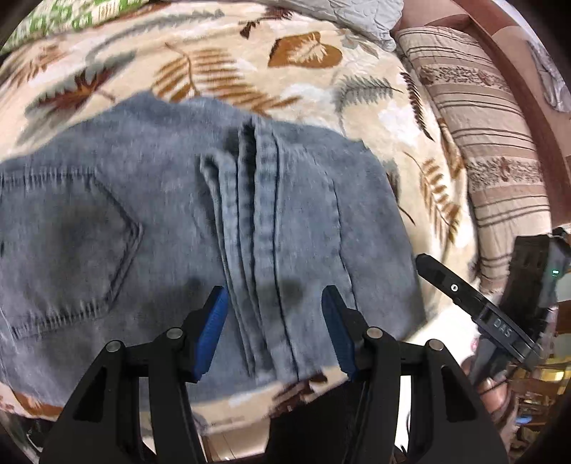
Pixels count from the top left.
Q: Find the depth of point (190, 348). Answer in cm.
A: Roughly 6.9 centimetres.
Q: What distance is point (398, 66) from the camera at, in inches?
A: The depth is 14.0 inches.
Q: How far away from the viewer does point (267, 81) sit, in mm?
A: I'd say 206 millimetres.
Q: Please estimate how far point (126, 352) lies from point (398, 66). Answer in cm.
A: 65.1 centimetres or so.
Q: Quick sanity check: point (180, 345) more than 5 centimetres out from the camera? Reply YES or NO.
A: YES
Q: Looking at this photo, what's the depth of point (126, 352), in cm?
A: Approximately 6.4 centimetres.
